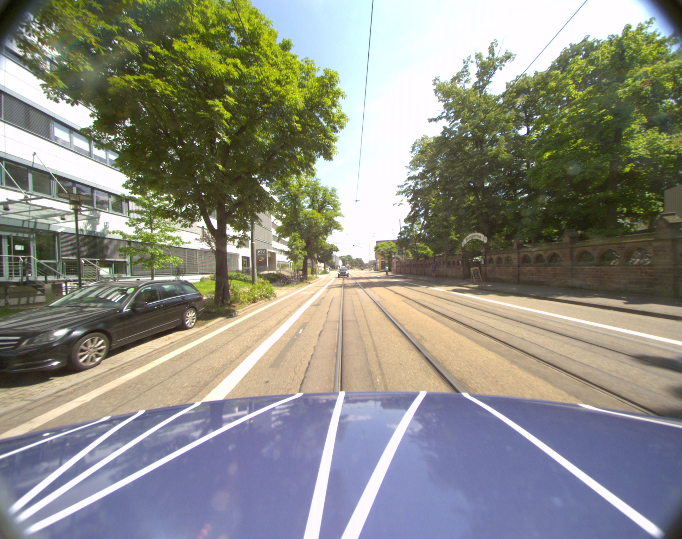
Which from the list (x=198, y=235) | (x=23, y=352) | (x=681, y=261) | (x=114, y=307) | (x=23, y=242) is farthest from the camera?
(x=198, y=235)

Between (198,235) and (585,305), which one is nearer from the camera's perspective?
(585,305)

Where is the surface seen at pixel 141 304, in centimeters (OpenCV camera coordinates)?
(-463, 75, 552)

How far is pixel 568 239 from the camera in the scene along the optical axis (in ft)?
37.6

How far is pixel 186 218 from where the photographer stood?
8.80m

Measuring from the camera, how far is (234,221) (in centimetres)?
1038

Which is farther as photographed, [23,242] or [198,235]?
[198,235]

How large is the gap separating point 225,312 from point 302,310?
2959 mm

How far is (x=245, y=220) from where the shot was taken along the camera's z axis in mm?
10875

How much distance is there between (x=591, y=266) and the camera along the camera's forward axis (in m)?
10.4

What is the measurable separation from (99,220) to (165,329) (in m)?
15.0

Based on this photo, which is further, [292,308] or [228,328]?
[292,308]

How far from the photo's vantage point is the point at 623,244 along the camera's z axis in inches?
362

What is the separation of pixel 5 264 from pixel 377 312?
16972 millimetres

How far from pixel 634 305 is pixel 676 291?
4.94ft

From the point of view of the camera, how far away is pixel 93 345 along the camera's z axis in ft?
13.7

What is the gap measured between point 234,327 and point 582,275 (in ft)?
48.5

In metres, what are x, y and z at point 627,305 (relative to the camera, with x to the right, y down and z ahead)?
(9.43, 1.10, 7.93)

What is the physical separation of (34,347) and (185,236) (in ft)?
75.1

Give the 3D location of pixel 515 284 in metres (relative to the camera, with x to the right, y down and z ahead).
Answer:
(10.87, 0.78, 15.08)

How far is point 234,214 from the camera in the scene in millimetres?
9799

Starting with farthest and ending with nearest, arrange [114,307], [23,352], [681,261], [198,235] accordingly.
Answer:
[198,235]
[681,261]
[114,307]
[23,352]

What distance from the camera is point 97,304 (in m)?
5.75
